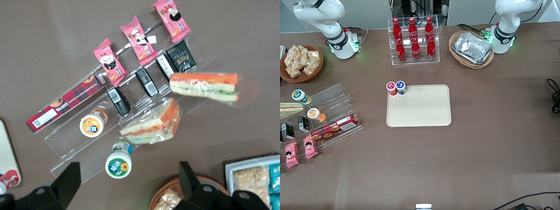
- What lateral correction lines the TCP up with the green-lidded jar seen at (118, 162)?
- left 4.0 cm
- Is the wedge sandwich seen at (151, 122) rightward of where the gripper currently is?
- yes
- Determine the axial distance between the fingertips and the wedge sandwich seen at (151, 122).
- 17.1 cm
